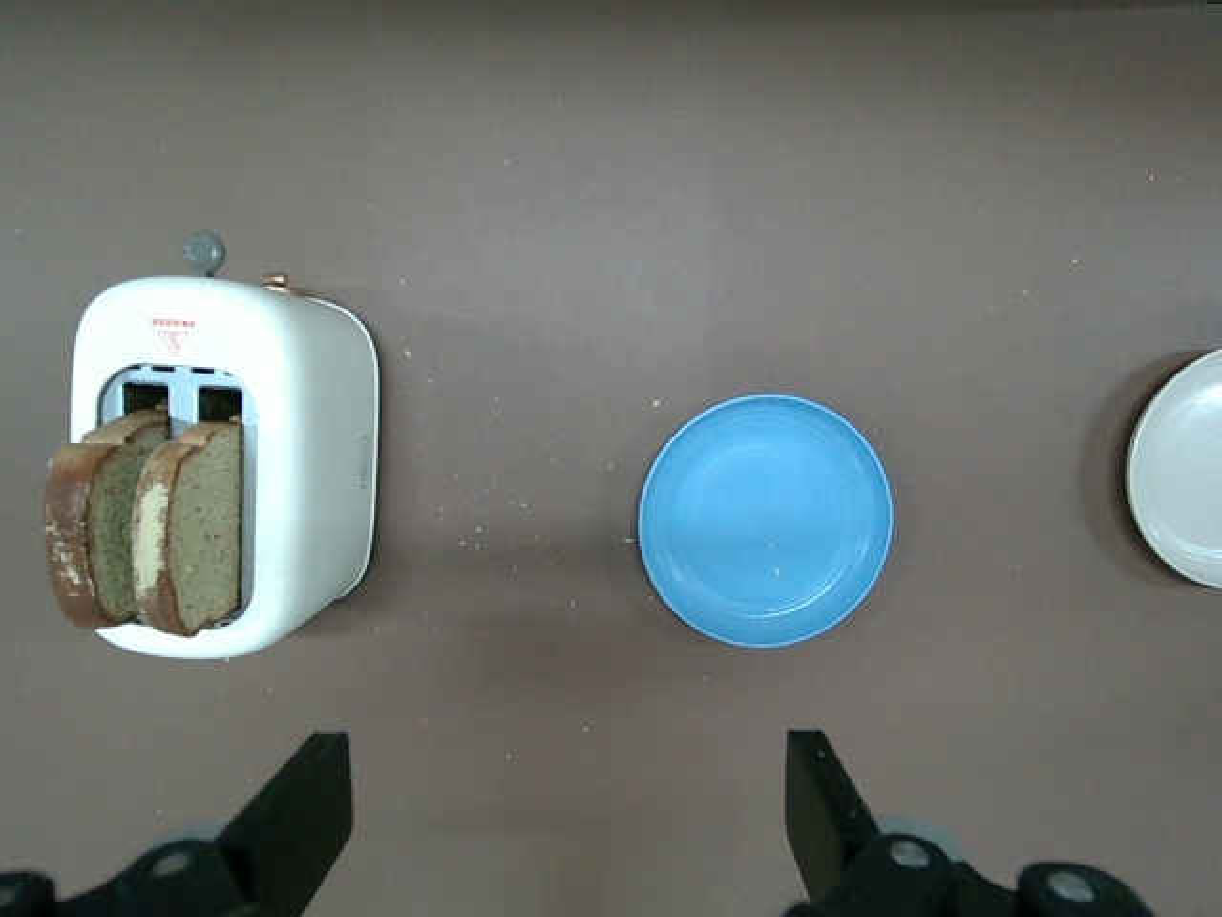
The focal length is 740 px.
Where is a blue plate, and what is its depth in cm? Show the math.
Pixel: (766, 501)
Endpoints: (674, 611), (855, 430)
Span in the image = sqrt((855 - 674)^2 + (611 - 430)^2) = 256 px
Physical span: about 19.8 cm
Distance = focal length * physical span / span in the image = 740 * 19.8 / 256 = 57.2 cm
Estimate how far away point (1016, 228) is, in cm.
57.7
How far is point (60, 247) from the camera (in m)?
0.56
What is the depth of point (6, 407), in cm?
56.7
